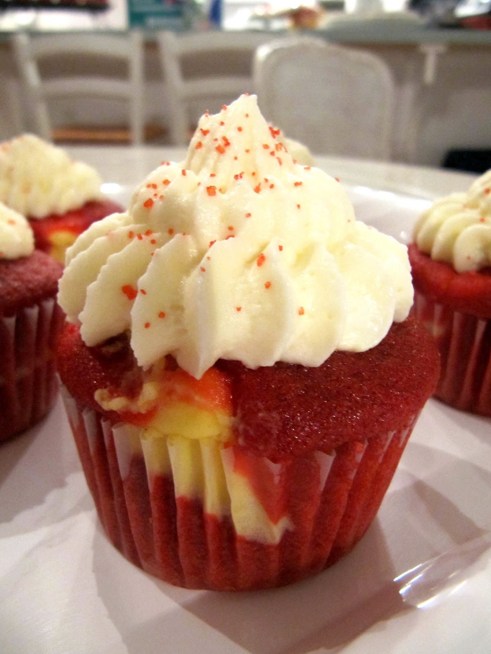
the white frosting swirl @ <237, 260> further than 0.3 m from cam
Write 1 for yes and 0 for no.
0
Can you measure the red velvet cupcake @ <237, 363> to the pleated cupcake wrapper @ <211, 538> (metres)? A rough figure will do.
0.03
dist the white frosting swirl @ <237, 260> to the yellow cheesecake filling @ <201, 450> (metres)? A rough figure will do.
0.03
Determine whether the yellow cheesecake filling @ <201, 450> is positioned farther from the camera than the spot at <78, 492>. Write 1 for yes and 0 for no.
0
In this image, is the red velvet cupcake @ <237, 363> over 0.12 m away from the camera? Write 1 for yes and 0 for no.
1
